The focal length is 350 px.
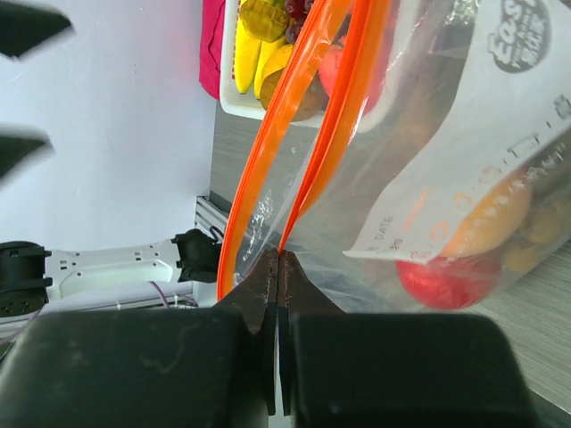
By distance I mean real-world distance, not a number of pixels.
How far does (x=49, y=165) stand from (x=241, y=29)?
0.547m

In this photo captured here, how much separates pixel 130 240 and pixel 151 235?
5.1 cm

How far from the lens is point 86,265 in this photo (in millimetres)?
525

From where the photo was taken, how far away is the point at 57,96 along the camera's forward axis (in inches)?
28.27

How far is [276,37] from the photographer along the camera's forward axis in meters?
0.391

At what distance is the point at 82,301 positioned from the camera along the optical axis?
0.833 meters

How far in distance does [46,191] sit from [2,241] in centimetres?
14.1

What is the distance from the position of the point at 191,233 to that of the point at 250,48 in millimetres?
329

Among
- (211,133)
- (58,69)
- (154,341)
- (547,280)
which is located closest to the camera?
(154,341)

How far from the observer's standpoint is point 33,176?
74.3 cm

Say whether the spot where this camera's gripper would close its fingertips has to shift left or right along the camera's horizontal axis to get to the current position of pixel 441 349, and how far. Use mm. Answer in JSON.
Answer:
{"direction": "right", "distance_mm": 17}

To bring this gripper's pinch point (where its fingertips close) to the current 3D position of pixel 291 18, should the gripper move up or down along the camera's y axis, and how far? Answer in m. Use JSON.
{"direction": "up", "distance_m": 0.234}

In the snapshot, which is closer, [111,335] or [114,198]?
[111,335]

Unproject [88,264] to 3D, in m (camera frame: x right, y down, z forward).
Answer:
(-0.301, 0.077, 0.526)

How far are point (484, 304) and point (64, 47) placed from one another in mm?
845

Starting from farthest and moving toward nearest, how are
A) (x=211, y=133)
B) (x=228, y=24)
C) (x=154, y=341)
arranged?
(x=211, y=133) > (x=228, y=24) > (x=154, y=341)

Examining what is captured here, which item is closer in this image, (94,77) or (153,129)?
(94,77)

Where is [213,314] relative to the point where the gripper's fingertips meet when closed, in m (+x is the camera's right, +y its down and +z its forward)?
(-0.005, -0.007, -0.111)

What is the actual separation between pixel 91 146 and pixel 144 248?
1.146ft

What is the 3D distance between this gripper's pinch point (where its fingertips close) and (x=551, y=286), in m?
0.248

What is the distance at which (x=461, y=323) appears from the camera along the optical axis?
0.035 meters

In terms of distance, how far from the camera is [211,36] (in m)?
0.741

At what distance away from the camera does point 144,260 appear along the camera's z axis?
56.9 cm

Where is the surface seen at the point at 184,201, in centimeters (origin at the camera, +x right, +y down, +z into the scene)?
(-27.5, -3.1, 93.4)

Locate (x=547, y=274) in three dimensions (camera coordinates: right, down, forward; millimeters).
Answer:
(207, 48, 275)

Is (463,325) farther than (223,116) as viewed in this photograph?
No

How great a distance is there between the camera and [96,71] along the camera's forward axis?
0.739m
